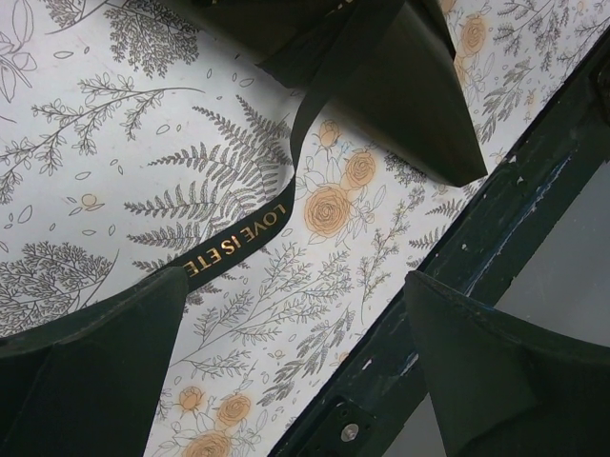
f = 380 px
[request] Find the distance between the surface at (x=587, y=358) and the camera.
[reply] Approximately 62 millimeters.
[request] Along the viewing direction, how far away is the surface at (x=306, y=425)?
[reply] Looks like 342 millimeters.
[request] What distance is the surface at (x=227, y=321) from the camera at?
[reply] Somewhere near 272 millimeters.
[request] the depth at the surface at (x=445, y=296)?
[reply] Approximately 111 millimeters.
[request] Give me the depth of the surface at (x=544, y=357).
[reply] The depth is 66 millimeters.
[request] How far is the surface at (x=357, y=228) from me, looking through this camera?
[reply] Roughly 301 millimeters from the viewpoint.
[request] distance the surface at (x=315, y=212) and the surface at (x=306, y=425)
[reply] Close to 202 millimeters.
